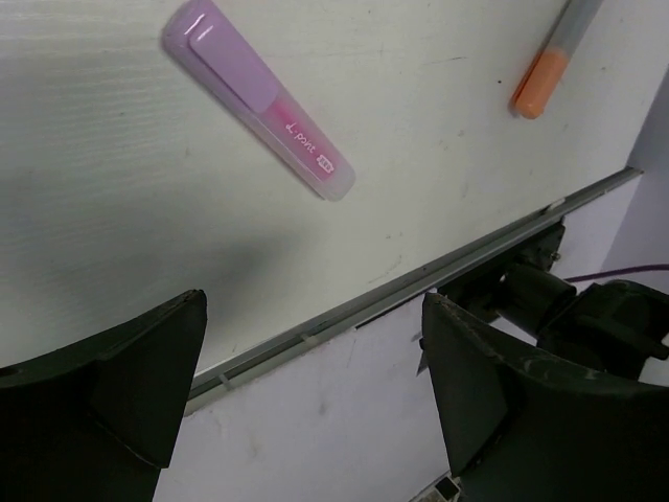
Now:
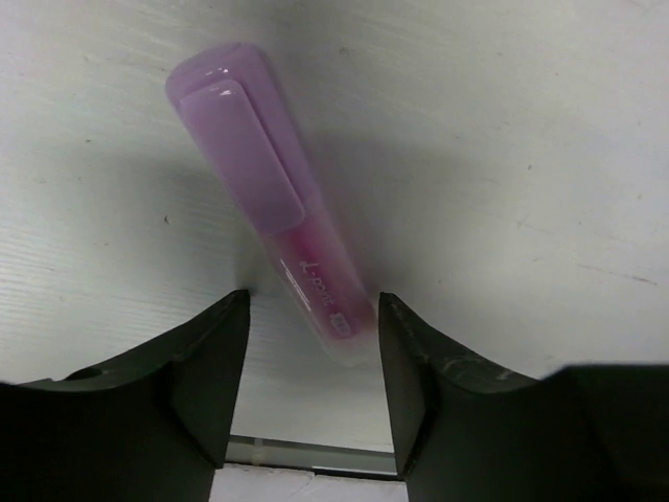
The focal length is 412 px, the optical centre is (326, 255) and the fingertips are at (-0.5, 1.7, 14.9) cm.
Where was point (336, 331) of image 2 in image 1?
[324, 170]
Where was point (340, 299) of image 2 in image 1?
[318, 144]
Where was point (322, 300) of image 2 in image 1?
[308, 149]
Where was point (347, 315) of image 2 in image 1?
[326, 154]
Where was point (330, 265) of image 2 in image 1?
[303, 120]
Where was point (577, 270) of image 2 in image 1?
[423, 68]
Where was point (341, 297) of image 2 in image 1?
[318, 142]
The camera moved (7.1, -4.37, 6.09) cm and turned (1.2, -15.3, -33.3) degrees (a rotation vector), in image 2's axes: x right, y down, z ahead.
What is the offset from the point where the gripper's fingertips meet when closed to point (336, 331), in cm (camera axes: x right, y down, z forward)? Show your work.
In image 1: (324, 170)
Lens distortion: small
Without the rotation = (324, 170) rotated by (-1.2, 15.3, 33.3) degrees = (478, 220)
Parallax in x = 478 − 336 = 142 px
Pixels from centre = 478 − 326 = 152 px
Depth = (focal length × move right − pixels from centre × move ahead) / parallax = (412 × 7.1 − 152 × 6.09) / 142 = (2925.2 − 925.68) / 142 = 1999.52 / 142 = 14.1 cm
Right of the camera = (x − centre x) × depth / focal length = (336 − 326) × 14.1 / 412 = 0.3 cm
Down from the camera = (y − centre y) × depth / focal length = (331 − 255) × 14.1 / 412 = 2.6 cm
From the fingertips = (right, down, depth) − fingertips = (0.3, 2.6, 14.1) − (-0.5, 1.7, 14.9) = (0.8, 0.9, -0.8) cm
Between the fingers? yes
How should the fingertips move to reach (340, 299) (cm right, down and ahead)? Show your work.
In image 1: (318, 144)
Lens distortion: small
Without the rotation = (318, 144) rotated by (-1.2, 15.3, 33.3) degrees = (488, 194)
Parallax in x = 488 − 340 = 148 px
Pixels from centre = 488 − 326 = 162 px
Depth = (focal length × move right − pixels from centre × move ahead) / parallax = (412 × 7.1 − 162 × 6.09) / 148 = (2925.2 − 986.58) / 148 = 1938.62 / 148 = 13.1 cm
Right of the camera = (x − centre x) × depth / focal length = (340 − 326) × 13.1 / 412 = 0.4 cm
Down from the camera = (y − centre y) × depth / focal length = (299 − 255) × 13.1 / 412 = 1.4 cm
From the fingertips = (right, down, depth) − fingertips = (0.4, 1.4, 13.1) − (-0.5, 1.7, 14.9) = (0.9, -0.3, -1.8) cm
Between the fingers? maybe
